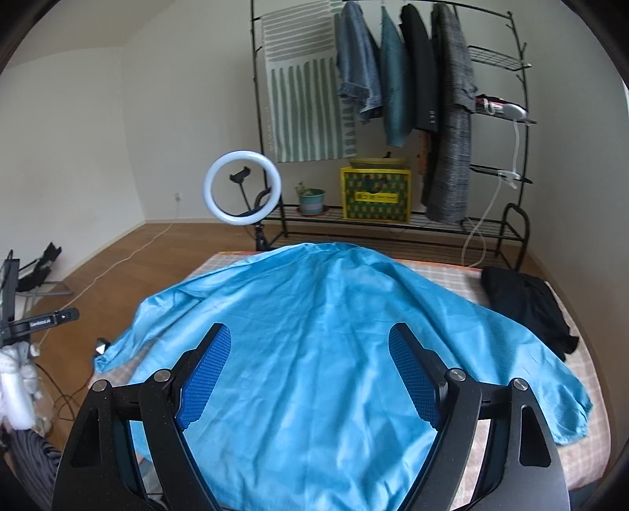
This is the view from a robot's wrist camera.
Seen from the camera, of the surface at x=232, y=102 and the surface at x=321, y=152 the further one is the surface at x=232, y=102.
From the camera's viewpoint, the closer of the surface at x=361, y=135 and the surface at x=428, y=118 is the surface at x=428, y=118.
Comparing the surface at x=326, y=116 with the surface at x=249, y=378, the object at greater depth is the surface at x=326, y=116.
The surface at x=176, y=103 is at a depth of 157.0cm.
